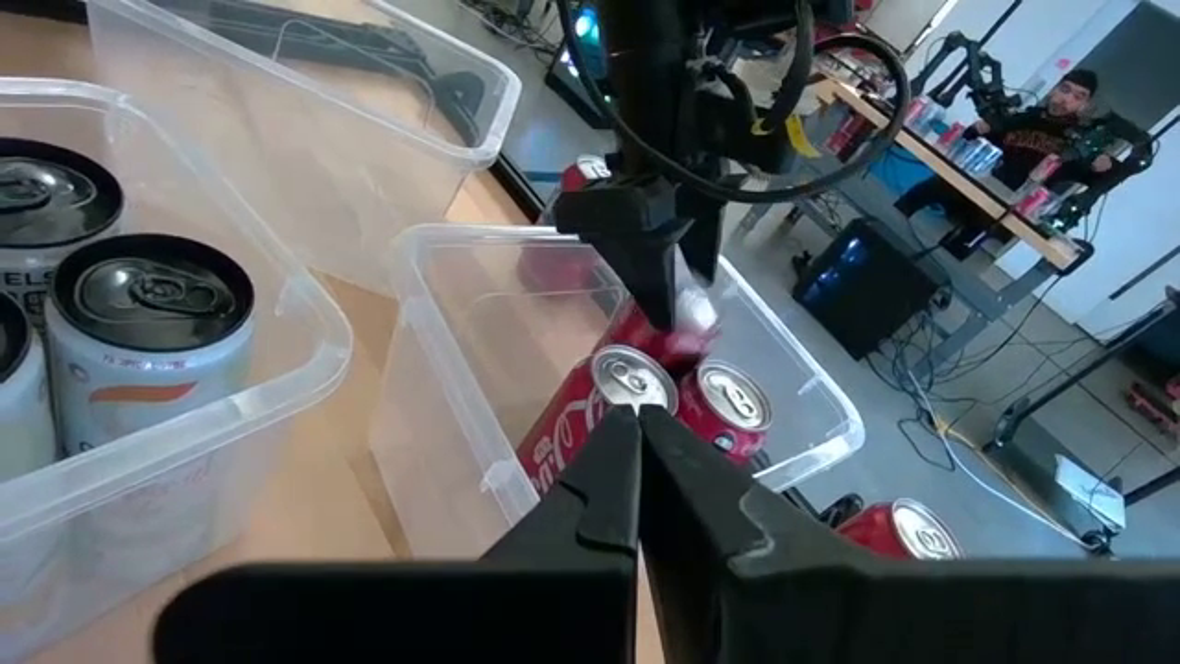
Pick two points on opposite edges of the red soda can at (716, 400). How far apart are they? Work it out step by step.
Physical size ≈ 5.8 cm
Edge pixels: (686, 377), (764, 436)
Size in pixels = √((764 − 686)² + (436 − 377)²) = 98 px
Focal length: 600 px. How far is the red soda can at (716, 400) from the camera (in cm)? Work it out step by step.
Distance = focal length × physical size / size in pixels = 600 × 5.8 / 98 = 35.5 cm
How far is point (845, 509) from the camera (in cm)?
49.5
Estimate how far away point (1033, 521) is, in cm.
243.9
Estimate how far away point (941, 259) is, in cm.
253.3
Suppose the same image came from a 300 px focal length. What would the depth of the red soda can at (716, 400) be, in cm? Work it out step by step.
Distance = focal length × physical size / size in pixels = 300 × 5.8 / 98 = 17.8 cm
